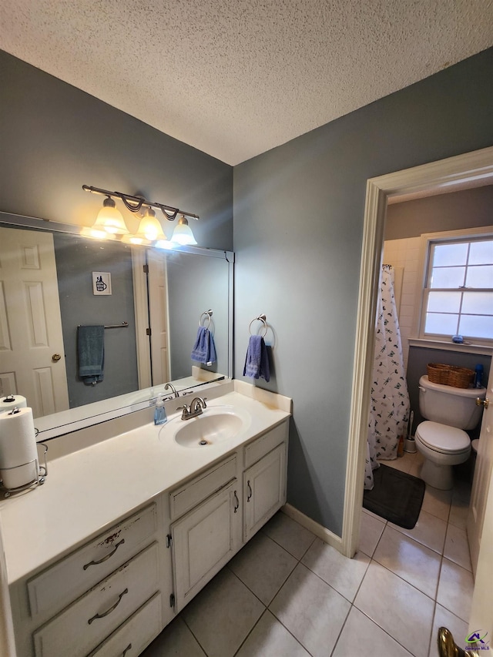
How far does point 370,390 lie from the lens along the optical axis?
141 cm

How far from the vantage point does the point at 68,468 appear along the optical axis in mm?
1117

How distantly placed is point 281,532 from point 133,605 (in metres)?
0.98

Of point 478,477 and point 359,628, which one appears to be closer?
point 359,628

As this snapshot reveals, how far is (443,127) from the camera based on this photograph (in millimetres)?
1062

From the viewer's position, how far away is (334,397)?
1490mm

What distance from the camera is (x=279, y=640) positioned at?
115 cm

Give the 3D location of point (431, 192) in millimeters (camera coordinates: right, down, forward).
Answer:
(1627, -1190, 2305)

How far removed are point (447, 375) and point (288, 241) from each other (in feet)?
5.91

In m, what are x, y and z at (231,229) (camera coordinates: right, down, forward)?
(-0.11, -0.72, 1.89)

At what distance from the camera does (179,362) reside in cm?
176

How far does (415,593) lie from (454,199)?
2.77 metres

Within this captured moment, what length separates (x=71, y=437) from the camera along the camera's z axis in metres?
1.21

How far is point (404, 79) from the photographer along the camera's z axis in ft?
3.58

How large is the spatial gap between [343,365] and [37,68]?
1890 millimetres

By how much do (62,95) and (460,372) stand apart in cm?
306

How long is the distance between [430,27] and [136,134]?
4.21ft

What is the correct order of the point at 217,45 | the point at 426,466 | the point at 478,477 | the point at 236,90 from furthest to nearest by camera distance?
the point at 426,466
the point at 478,477
the point at 236,90
the point at 217,45

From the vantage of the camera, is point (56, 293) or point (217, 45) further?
point (56, 293)

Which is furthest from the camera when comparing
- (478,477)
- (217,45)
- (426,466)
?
(426,466)

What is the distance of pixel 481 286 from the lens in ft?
7.56

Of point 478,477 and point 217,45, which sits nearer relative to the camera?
point 217,45

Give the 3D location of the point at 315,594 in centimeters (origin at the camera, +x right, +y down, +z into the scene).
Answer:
(35, 134, 133)
